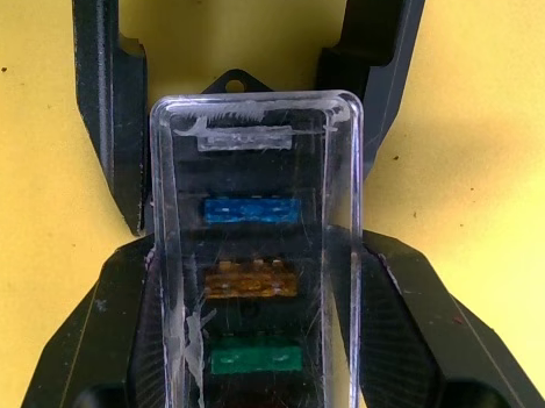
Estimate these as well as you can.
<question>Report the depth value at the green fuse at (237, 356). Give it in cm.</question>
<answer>The estimated depth of the green fuse at (237, 356) from the camera is 8.9 centimetres.</answer>
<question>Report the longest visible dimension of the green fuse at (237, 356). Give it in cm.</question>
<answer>The longest side of the green fuse at (237, 356) is approximately 1.8 centimetres.</answer>
